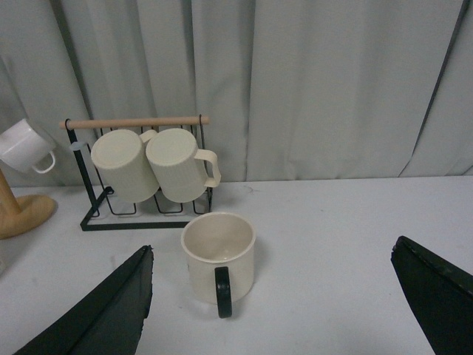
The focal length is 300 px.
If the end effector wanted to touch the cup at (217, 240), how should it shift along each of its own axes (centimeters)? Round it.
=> left 4, then down 22, then forward 26
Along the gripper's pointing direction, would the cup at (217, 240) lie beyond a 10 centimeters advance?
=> Yes
